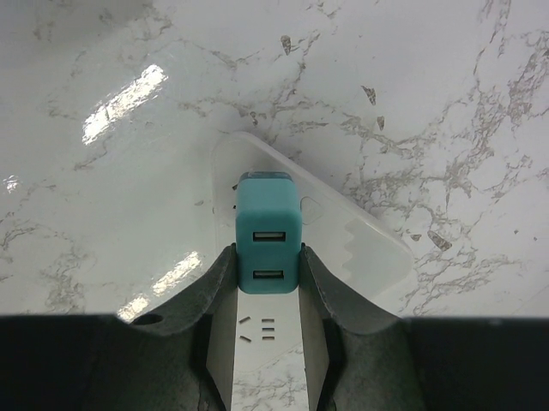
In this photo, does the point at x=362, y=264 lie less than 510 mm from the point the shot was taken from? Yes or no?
Yes.
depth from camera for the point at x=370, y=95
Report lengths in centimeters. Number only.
21.7
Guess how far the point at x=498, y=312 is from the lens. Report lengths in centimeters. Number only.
29.1
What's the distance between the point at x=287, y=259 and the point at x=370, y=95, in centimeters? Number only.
13.7
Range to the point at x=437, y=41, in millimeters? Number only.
217
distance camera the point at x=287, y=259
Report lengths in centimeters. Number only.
13.4
